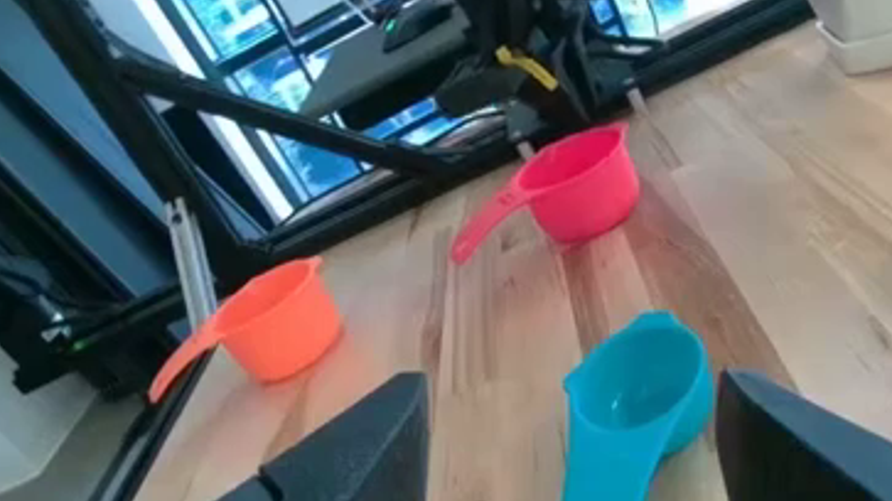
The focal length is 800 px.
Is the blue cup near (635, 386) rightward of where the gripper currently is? yes
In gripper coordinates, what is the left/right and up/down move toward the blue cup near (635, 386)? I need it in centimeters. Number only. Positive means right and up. [4.5, -11.8]
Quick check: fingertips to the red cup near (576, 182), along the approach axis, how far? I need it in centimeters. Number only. 39.0
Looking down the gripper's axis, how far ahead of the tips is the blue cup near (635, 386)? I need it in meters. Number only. 0.218
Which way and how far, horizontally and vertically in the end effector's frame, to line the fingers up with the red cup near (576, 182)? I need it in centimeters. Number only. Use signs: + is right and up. [3.1, -7.0]
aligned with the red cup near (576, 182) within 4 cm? no
